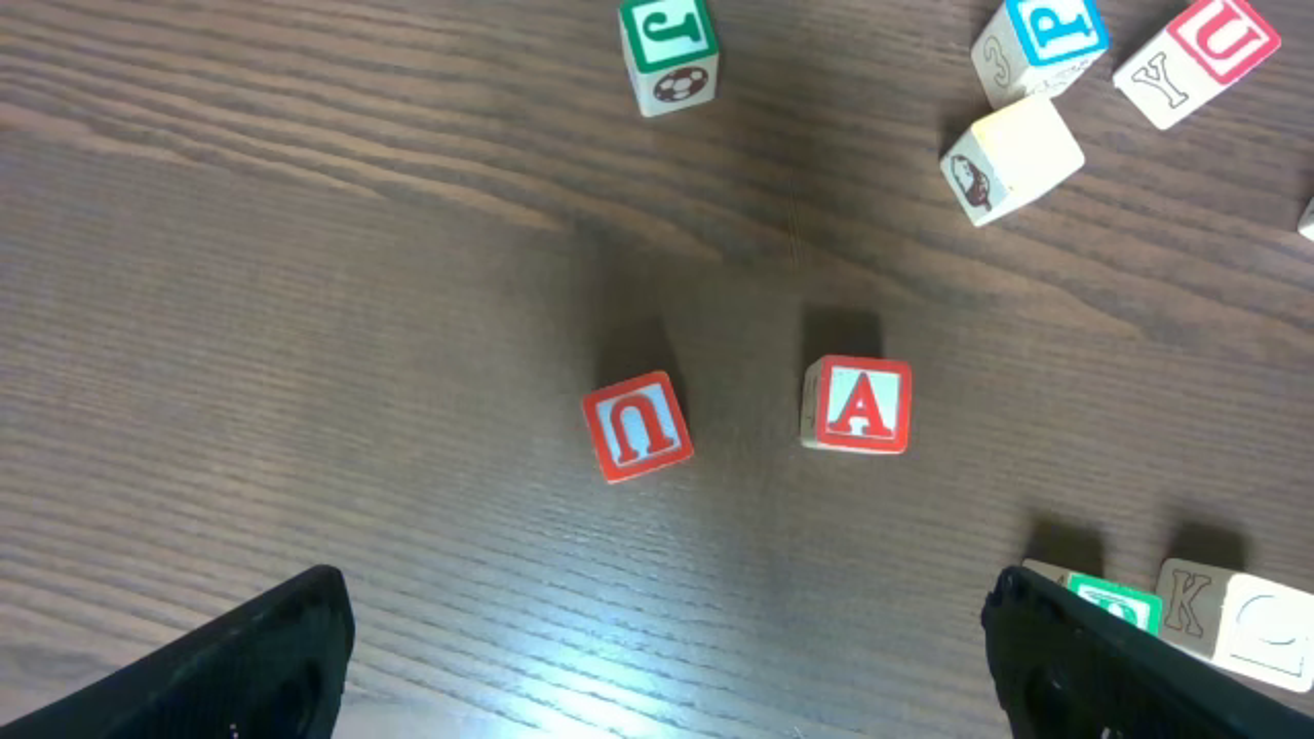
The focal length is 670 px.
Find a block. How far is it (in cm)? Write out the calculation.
Pixel: (631, 409)
Edge pixels: (621, 382), (651, 472)
Size in the image = sqrt((651 - 621)^2 + (472 - 382)^2) = 95 px
Actual size: about 3.1 cm
Distance from the camera = focal length * actual size / size in the image = 670 * 3.1 / 95 = 21.9 cm
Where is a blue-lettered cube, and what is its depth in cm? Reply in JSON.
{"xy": [1041, 42], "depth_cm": 23.2}
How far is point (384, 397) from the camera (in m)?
0.251
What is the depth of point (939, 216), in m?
0.256
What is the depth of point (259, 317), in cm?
25.6
